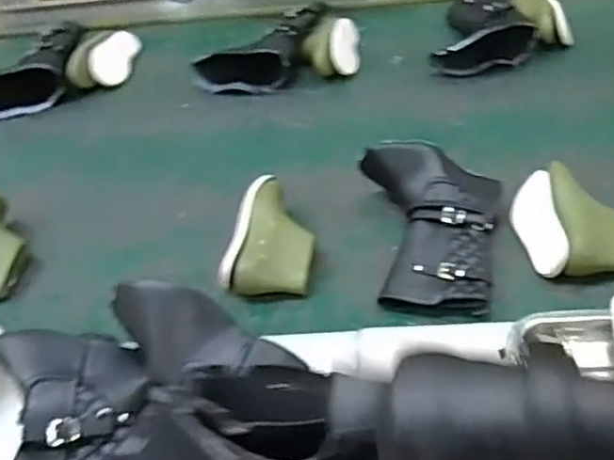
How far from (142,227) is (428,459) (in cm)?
76.1

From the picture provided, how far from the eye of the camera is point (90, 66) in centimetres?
120.6

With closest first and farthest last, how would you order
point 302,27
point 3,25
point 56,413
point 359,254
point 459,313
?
point 56,413 → point 459,313 → point 359,254 → point 302,27 → point 3,25

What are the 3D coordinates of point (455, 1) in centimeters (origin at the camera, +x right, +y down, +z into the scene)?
(27.6, -41.6, 118.6)

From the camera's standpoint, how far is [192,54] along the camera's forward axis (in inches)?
49.67

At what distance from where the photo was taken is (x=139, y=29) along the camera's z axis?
1340 millimetres

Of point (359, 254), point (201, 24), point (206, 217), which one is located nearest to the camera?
point (359, 254)

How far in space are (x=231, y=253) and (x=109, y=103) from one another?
0.548 meters

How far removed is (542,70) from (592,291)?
1.636 ft

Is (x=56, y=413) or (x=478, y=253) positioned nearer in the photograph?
(x=56, y=413)

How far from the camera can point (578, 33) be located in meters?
1.068

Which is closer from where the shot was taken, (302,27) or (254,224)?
(254,224)

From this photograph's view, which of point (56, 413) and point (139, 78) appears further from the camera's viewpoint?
point (139, 78)

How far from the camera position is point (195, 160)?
0.967 meters

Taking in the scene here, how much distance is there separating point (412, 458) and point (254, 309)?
59.5 centimetres

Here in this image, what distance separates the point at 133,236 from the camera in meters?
0.854

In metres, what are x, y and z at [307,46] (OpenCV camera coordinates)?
(0.008, -0.310, 1.145)

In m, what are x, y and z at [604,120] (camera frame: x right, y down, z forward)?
(0.439, -0.162, 0.905)

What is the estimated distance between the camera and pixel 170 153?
3.243 feet

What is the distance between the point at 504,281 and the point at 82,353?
42.4cm

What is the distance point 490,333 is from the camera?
0.551 m

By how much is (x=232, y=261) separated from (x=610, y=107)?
1.997 ft

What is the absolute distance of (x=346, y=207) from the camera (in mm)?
817
